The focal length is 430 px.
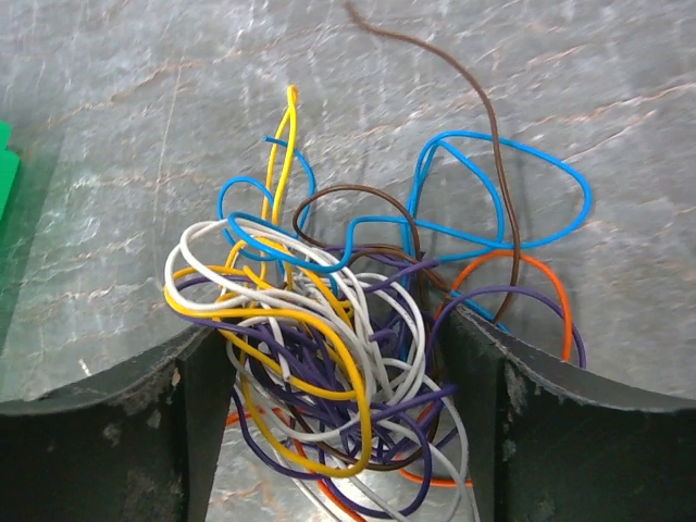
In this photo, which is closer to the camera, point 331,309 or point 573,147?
point 331,309

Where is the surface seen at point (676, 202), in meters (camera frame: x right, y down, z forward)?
(0.107, -0.019, 0.136)

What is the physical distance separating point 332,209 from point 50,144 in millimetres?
184

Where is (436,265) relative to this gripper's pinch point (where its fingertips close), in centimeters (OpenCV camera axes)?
(3.4, -1.7, 0.1)

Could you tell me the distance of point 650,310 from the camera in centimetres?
13.3

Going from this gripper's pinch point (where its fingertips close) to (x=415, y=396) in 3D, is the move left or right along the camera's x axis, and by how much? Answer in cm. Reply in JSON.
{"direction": "right", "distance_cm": 2.2}

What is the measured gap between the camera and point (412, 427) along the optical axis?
12.3 centimetres

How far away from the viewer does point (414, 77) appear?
0.17 metres

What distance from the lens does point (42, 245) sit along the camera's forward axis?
23.0 centimetres

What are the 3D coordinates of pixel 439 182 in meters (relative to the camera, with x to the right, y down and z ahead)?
(0.036, -0.030, 0.163)

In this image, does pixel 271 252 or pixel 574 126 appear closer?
pixel 271 252

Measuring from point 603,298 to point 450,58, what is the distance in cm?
10.8

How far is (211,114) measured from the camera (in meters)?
0.21

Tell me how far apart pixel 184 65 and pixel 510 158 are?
0.17m

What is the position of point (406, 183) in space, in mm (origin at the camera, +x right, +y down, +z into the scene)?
(24, -31, 167)

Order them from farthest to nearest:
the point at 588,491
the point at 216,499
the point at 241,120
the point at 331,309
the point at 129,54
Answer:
the point at 129,54 > the point at 241,120 > the point at 216,499 > the point at 331,309 > the point at 588,491

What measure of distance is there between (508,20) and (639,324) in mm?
123

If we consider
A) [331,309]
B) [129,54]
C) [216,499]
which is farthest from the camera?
[129,54]

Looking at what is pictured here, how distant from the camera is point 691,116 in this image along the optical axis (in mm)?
139

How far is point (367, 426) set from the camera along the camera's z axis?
0.11 meters

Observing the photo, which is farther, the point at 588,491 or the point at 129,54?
the point at 129,54

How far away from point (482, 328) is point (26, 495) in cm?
9.9

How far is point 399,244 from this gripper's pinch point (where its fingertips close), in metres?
0.04

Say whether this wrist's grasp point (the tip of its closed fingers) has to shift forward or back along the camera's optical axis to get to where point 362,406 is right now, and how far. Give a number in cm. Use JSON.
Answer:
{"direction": "back", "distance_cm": 4.0}

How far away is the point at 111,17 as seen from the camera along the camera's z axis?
24.4 centimetres

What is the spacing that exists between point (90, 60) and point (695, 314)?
1.017 ft

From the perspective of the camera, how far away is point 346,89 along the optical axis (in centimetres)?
18.4
